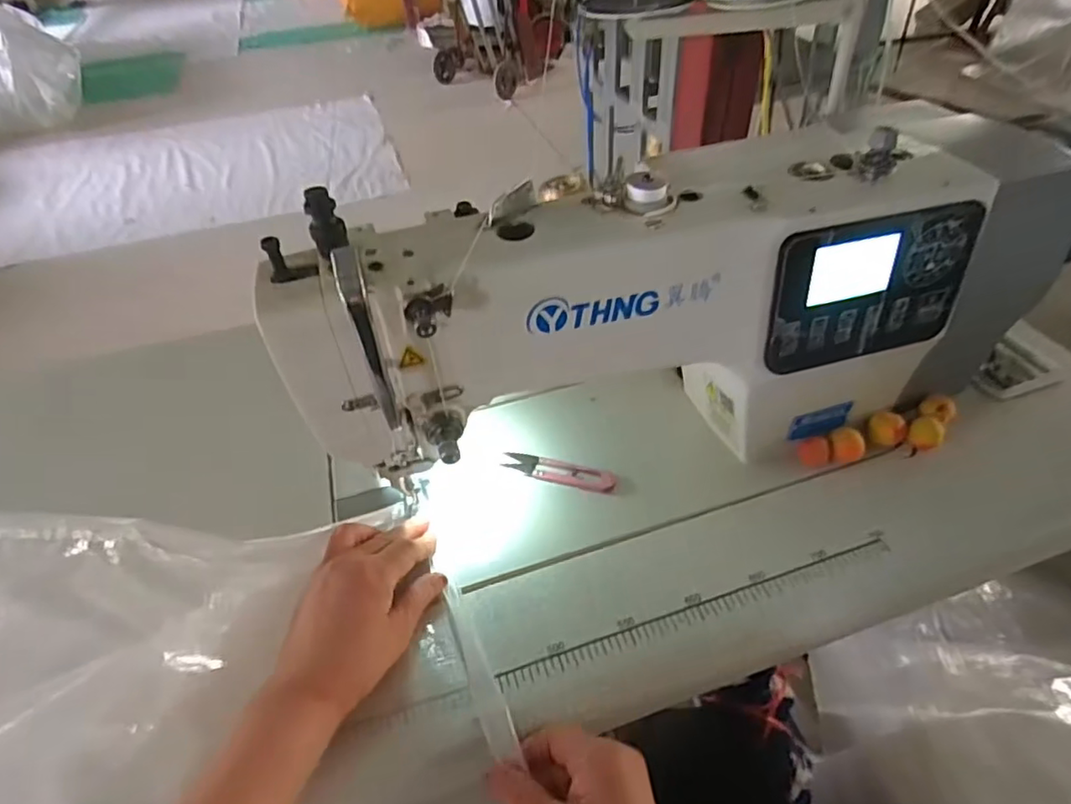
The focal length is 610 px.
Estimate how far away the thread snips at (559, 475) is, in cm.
51.7
